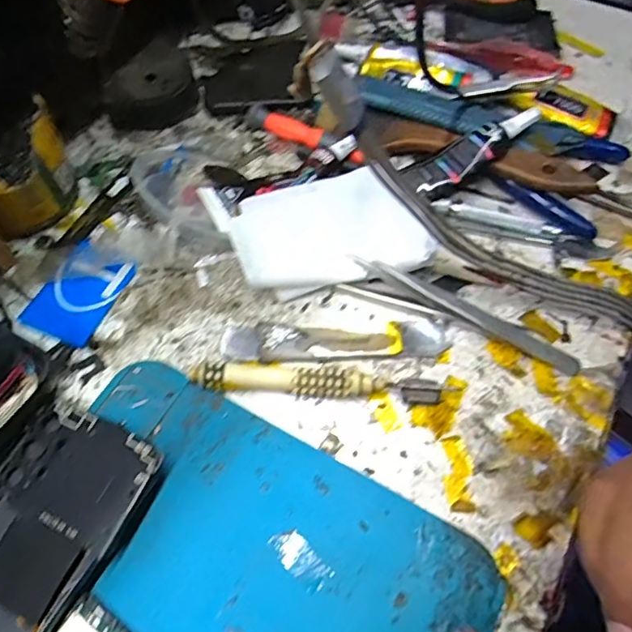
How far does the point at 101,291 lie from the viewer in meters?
0.286

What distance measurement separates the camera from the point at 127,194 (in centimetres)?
32.0

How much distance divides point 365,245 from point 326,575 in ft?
0.528

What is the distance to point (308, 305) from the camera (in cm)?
28.6

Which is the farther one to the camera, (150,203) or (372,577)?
(150,203)

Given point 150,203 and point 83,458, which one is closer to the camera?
point 83,458

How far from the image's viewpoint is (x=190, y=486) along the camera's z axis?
0.772ft

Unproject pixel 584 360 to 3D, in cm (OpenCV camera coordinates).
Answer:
(13.4, 2.2, 26.9)

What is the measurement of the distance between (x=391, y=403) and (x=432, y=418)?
2.0 cm

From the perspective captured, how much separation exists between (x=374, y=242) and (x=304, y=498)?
135 mm

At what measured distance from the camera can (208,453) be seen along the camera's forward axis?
0.243 metres

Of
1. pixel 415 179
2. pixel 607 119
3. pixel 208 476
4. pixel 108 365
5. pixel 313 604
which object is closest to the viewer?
pixel 313 604

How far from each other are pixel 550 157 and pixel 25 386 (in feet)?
0.981

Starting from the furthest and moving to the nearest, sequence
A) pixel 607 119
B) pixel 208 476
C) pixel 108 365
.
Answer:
pixel 607 119 → pixel 108 365 → pixel 208 476

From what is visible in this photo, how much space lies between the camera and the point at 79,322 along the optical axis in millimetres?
276

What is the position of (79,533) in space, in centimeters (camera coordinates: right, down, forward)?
(-9.6, 8.8, 21.2)

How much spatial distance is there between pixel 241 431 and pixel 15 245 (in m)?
0.177

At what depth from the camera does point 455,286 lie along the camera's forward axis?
0.952ft

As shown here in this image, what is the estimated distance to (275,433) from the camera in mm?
249

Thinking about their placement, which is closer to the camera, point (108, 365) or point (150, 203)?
point (108, 365)

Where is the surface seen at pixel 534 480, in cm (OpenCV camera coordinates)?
(9.7, 7.3, 23.7)

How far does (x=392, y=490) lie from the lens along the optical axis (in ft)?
0.774

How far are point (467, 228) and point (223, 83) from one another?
0.207 metres
